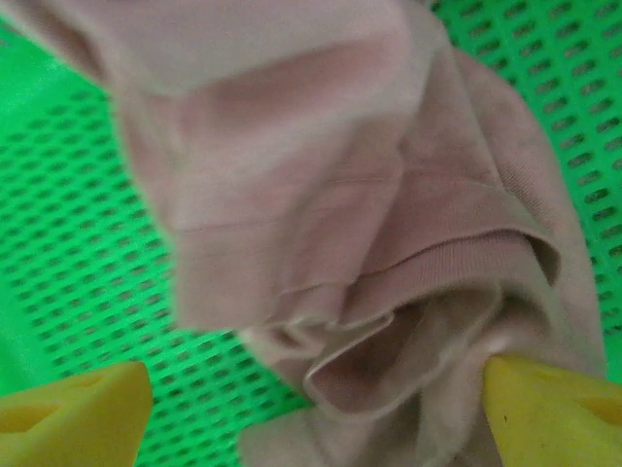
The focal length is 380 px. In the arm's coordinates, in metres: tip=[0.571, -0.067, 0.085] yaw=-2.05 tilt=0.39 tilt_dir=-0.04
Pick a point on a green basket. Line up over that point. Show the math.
Green basket: pixel (85, 304)
Where the gripper would land: (331, 338)
Offset right in the image: about -0.110 m
Offset up in the image: about 0.001 m
Image right, in the arm's axes = (cos(yaw), sin(yaw)) = (cos(-2.05), sin(-2.05)) = (-0.461, -0.887)
Image up, in the arm's axes = (-sin(yaw), cos(yaw)) = (0.887, -0.461)
Move = offset right * image right + offset up * image up = -0.110 * (-0.461, -0.887) + 0.001 * (0.887, -0.461) = (0.052, 0.097) m
Target = tip + move = (0.571, -0.067) + (0.052, 0.097) = (0.623, 0.030) m
Distance to move = sqrt(0.052^2 + 0.097^2) = 0.110 m
Lined up before the move (within 0.02 m)? 0.110 >= 0.02, so no
